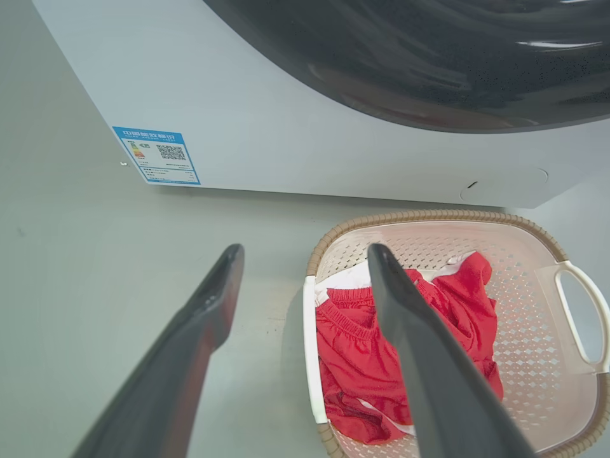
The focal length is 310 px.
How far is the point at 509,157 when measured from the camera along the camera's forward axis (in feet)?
1.184

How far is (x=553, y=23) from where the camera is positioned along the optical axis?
203 mm

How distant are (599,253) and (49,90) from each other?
3.360 feet

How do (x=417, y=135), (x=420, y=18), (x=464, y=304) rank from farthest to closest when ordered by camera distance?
(x=464, y=304) > (x=417, y=135) > (x=420, y=18)

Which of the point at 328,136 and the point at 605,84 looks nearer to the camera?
the point at 605,84

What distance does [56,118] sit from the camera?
47.2 centimetres

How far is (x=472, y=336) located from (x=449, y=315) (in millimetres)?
35

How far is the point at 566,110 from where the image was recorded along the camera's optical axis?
0.244 metres

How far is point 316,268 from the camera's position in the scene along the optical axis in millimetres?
280

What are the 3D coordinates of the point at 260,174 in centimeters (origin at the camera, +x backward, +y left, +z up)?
(-40.5, 5.7, 7.0)

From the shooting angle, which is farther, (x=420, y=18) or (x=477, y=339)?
(x=477, y=339)

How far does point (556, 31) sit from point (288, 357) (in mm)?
395

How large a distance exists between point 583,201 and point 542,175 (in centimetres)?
34.8

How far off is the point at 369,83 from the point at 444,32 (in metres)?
0.056

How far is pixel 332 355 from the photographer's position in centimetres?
33.5

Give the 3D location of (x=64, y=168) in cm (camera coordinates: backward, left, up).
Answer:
(-43.9, 34.6, 8.7)

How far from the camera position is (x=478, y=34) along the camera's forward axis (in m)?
0.206

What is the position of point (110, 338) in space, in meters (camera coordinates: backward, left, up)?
(-0.358, 0.233, -0.131)

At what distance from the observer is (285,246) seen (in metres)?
0.446

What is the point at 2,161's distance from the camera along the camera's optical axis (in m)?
0.427

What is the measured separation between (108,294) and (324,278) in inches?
10.67

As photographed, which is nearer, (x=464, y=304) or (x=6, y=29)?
(x=464, y=304)

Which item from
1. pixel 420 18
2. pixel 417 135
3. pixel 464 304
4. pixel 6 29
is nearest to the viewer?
pixel 420 18
